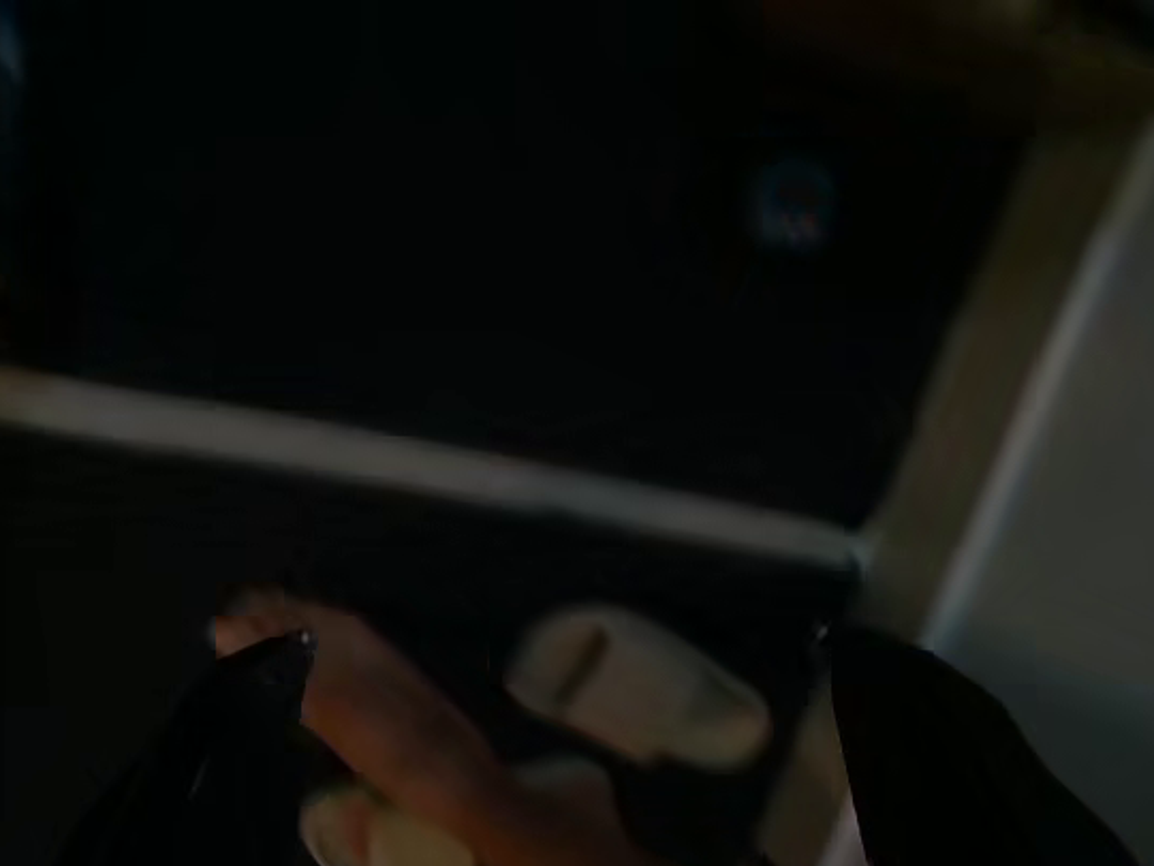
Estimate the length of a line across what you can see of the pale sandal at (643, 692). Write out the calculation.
Real size ≈ 9.9 cm
Edges: (612, 755), (673, 633)
Apparent size = √((673 − 612)² + (755 − 633)²) = 136 px
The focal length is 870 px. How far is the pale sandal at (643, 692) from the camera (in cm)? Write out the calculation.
Distance from the camera = focal length × real size ÷ apparent size = 870 × 9.9 ÷ 136 = 63.3 cm
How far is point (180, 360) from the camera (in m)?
0.522
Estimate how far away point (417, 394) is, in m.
0.561
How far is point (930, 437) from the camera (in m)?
0.644
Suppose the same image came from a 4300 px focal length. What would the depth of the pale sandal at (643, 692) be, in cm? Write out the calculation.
Distance from the camera = focal length × real size ÷ apparent size = 4300 × 9.9 ÷ 136 = 313.0 cm
